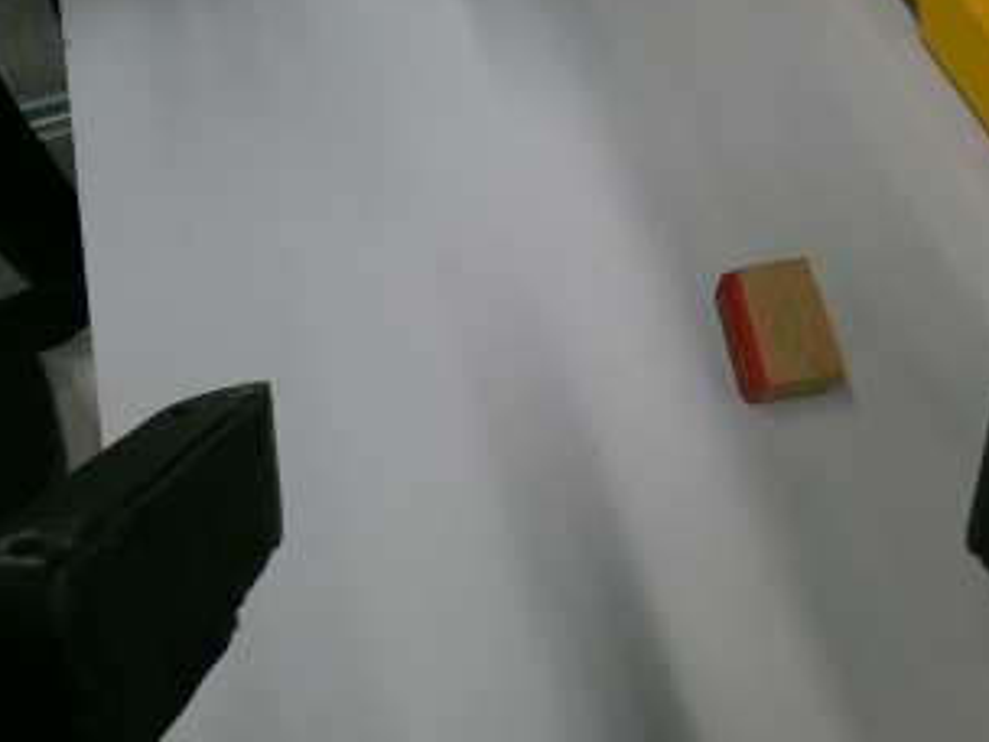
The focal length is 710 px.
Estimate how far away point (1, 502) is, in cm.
23.3
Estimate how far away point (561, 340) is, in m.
0.208
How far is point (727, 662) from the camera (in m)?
0.175
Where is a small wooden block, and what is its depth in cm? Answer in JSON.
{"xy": [785, 356], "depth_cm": 18.7}
